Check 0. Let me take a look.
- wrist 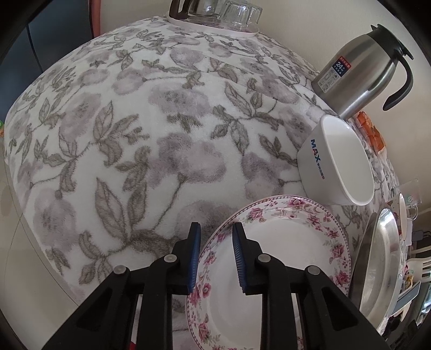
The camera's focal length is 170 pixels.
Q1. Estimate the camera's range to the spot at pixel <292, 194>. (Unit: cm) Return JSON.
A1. {"value_cm": 17.2}

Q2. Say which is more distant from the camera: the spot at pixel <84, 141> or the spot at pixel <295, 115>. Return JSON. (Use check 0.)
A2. {"value": "spot at pixel <295, 115>"}

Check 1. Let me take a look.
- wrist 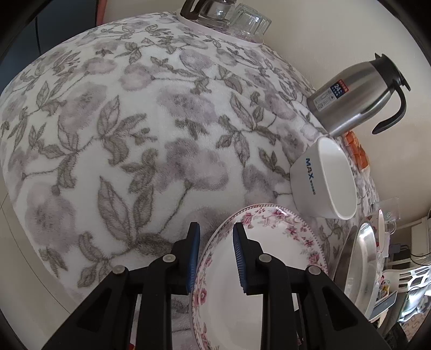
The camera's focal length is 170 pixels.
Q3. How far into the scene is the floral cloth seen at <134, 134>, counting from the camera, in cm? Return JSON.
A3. {"value_cm": 14.4}

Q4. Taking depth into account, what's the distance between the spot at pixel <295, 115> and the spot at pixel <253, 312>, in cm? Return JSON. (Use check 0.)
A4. {"value_cm": 26.3}

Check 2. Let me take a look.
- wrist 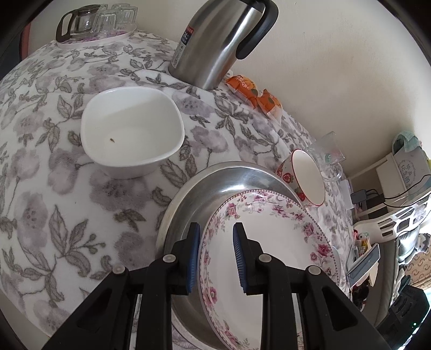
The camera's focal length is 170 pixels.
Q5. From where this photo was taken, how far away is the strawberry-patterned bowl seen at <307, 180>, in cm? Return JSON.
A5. {"value_cm": 29.5}

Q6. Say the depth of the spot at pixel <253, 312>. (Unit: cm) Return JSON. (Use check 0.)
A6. {"value_cm": 11.7}

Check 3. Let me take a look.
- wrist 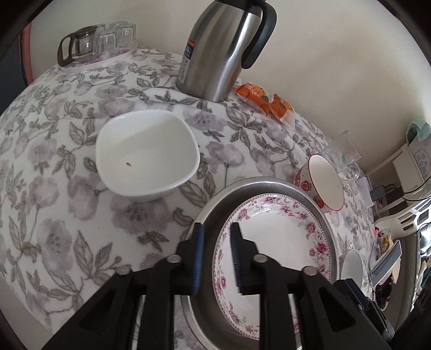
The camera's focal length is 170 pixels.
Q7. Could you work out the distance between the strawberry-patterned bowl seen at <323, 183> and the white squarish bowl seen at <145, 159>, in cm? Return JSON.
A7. {"value_cm": 33.6}

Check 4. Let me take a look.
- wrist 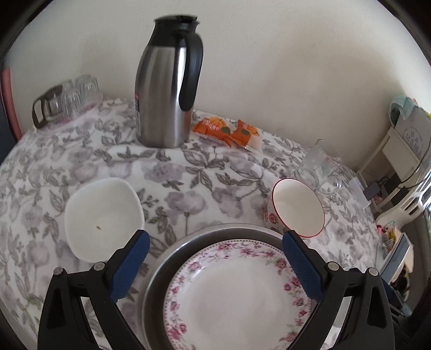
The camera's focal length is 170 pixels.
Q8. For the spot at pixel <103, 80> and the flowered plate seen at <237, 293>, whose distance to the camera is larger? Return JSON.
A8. {"value": "spot at pixel <103, 80>"}

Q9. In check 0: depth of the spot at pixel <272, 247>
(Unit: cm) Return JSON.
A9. {"value_cm": 14.2}

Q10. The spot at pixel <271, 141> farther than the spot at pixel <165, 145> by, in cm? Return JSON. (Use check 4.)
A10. {"value_cm": 12.1}

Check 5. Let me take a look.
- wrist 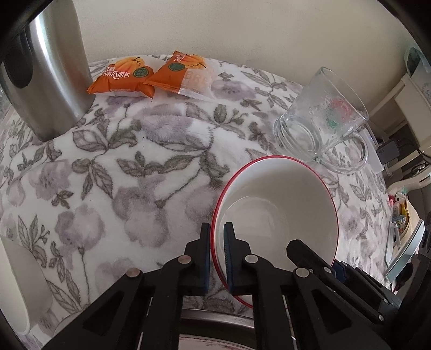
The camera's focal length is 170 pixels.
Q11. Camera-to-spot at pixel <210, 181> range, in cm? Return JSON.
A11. {"value_cm": 16.6}

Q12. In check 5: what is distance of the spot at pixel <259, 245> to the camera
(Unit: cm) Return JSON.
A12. {"value_cm": 15.1}

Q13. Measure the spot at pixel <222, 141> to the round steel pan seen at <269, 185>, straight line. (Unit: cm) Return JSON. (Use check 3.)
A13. {"value_cm": 12.4}

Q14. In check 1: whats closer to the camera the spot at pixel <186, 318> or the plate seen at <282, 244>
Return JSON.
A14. {"value": "spot at pixel <186, 318>"}

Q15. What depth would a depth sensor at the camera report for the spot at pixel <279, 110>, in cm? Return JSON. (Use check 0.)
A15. {"value_cm": 20.9}

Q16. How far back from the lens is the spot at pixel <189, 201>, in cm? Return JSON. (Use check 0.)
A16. {"value_cm": 14.3}

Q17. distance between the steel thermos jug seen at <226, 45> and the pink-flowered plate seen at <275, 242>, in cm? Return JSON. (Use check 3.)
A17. {"value_cm": 32.1}

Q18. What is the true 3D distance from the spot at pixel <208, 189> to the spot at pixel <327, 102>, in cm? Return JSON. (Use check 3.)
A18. {"value_cm": 51.6}

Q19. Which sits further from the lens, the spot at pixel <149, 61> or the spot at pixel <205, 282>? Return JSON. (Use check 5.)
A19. {"value": "spot at pixel <149, 61>"}

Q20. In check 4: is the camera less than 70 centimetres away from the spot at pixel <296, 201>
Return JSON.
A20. {"value": true}

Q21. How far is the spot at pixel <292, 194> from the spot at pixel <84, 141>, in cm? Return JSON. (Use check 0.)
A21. {"value_cm": 23.7}

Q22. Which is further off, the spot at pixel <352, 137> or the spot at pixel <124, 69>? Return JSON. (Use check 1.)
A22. {"value": "spot at pixel <352, 137>"}

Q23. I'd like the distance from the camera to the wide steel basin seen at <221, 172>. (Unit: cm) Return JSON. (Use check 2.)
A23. {"value_cm": 17.8}

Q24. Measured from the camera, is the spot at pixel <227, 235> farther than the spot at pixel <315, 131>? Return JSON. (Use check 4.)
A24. {"value": false}

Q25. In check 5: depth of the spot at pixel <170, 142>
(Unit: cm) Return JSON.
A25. {"value_cm": 16.9}

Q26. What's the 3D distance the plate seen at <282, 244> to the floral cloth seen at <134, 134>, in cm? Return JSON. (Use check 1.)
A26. {"value_cm": 20.0}

